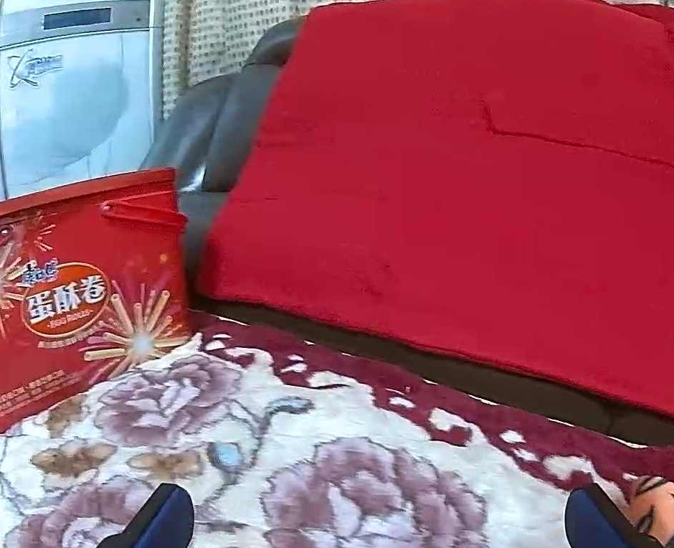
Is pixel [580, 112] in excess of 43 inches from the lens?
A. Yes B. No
B.
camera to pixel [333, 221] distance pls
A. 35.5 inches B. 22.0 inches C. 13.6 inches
B.
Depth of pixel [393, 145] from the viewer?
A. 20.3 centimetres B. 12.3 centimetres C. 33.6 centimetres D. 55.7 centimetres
D.
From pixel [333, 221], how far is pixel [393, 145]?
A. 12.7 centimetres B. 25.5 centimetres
A.
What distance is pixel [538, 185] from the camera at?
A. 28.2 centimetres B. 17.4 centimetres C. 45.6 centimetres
C.
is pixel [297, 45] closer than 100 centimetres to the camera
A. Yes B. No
A.
